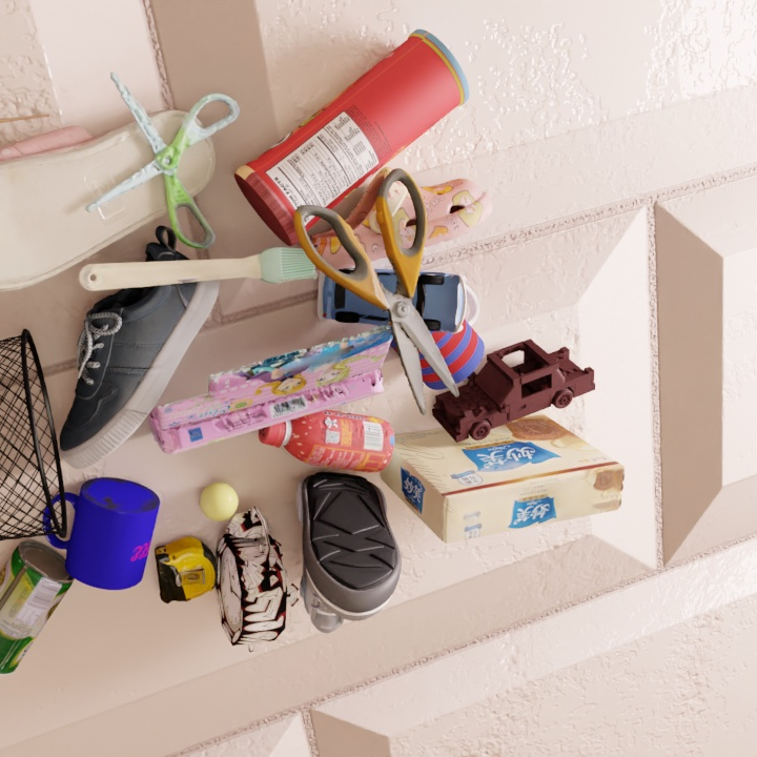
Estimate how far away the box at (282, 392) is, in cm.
91.9
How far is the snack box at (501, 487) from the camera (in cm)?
102.6
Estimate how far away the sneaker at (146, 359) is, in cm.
89.0
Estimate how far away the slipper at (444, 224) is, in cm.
92.5
